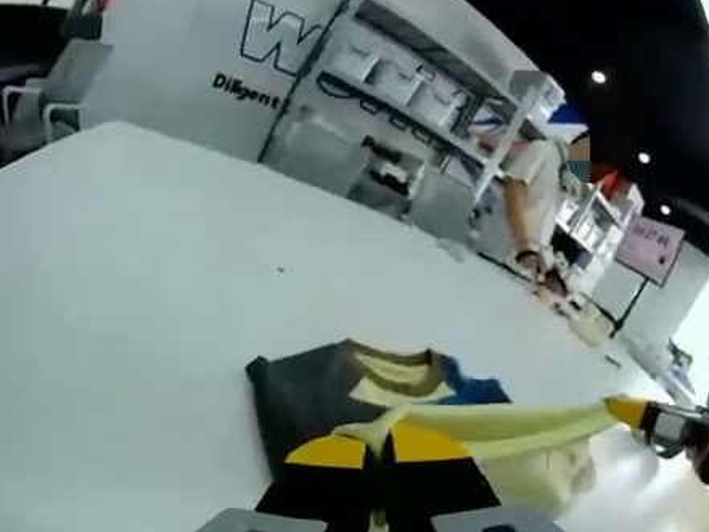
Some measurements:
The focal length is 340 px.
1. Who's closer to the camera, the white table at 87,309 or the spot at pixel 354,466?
The spot at pixel 354,466.
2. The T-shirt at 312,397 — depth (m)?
~0.270 meters.
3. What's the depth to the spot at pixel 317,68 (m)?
~1.744 meters.
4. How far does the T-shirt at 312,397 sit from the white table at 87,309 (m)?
~0.211 meters.
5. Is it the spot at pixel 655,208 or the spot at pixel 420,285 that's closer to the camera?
The spot at pixel 420,285.
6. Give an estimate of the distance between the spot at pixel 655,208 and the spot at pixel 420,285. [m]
~6.033 meters.
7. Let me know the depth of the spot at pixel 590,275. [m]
~4.024 meters.
